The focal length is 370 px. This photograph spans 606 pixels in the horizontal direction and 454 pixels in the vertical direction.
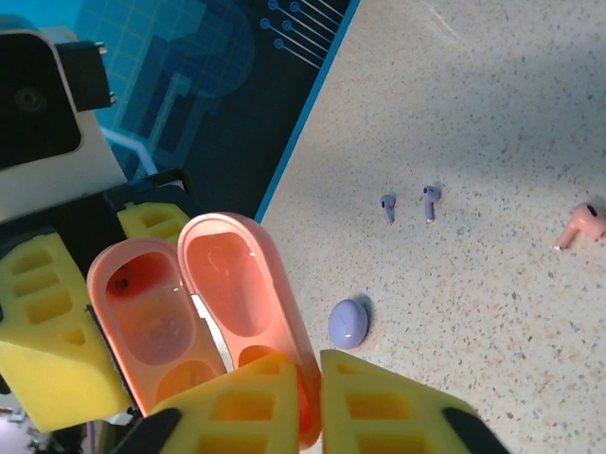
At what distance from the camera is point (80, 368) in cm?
8.3

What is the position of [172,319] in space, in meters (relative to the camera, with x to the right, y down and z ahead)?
(-0.035, 0.024, 0.099)

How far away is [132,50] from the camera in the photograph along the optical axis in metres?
0.637

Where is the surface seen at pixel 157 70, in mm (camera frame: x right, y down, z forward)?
(-263, -288, 659)

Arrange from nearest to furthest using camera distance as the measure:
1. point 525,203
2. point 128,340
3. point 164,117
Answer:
point 128,340 < point 525,203 < point 164,117

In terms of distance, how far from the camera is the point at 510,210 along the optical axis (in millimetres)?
270

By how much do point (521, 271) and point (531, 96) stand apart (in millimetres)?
142

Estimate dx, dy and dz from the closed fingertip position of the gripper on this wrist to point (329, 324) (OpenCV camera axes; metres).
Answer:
(0.024, 0.062, 0.289)

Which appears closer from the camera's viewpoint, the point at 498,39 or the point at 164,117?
the point at 498,39

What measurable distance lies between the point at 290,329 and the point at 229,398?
0.058ft

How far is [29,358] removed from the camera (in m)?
0.084

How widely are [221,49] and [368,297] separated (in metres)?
0.554

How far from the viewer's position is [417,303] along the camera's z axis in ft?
1.043

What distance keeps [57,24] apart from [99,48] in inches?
24.63

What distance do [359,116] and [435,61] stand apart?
0.435 ft

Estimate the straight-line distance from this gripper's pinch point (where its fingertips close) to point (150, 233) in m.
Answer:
0.073

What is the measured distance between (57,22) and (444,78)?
60.9 cm

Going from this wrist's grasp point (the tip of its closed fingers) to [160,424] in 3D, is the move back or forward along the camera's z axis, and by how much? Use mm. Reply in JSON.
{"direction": "back", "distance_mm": 34}

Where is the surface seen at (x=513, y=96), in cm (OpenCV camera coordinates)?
(17.2, -11.0, 30.3)

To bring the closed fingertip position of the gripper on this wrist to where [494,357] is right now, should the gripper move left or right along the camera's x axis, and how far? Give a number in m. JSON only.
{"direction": "right", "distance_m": 0.125}

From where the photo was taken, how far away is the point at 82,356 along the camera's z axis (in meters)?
0.084

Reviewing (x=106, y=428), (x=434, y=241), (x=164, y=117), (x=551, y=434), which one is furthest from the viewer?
(x=164, y=117)

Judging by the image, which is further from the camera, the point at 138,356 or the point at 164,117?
the point at 164,117

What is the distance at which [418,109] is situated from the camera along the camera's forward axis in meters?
0.411

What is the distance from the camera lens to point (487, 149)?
1.011 feet

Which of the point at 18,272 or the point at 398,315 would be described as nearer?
the point at 18,272

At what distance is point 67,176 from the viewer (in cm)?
14.3
